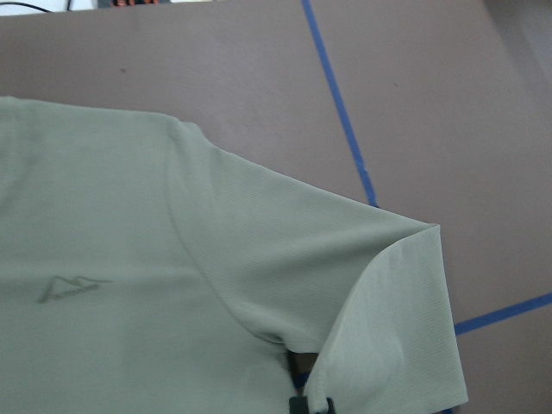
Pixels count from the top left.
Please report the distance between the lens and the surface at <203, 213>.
14.5 inches, roughly.
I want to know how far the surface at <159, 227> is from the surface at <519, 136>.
16.3 inches
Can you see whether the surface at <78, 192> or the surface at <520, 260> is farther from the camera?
The surface at <520, 260> is deeper.
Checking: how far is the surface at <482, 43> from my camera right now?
It's 19.6 inches away.
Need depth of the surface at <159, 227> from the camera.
Looks like 14.0 inches.
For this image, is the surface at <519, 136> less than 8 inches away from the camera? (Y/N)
N
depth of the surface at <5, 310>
Roughly 12.4 inches.
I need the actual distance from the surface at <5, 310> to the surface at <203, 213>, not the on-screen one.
The distance is about 6.8 inches.
